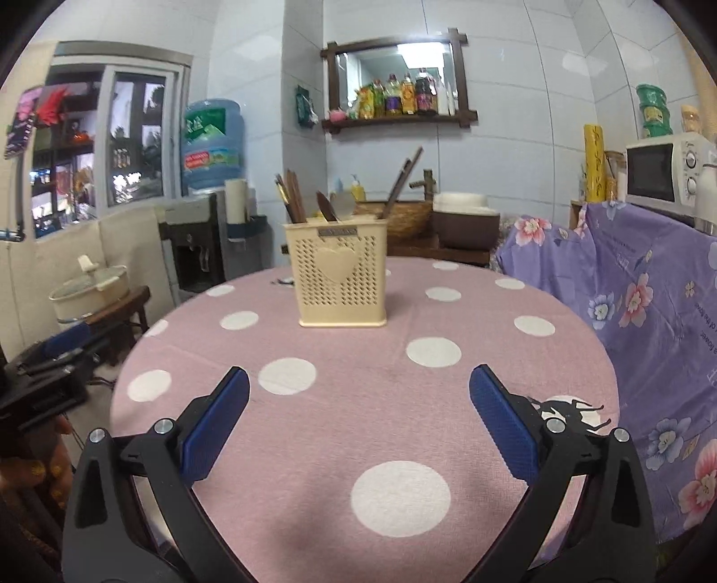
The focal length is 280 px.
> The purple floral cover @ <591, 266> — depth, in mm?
That's 719 mm.
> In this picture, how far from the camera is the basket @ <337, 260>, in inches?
The basket @ <337, 260> sits about 14.8 in away.
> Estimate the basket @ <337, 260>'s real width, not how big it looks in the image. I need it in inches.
Around 5.2 in, I'd say.
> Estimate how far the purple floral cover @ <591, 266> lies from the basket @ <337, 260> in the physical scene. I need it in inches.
Around 36.3 in.
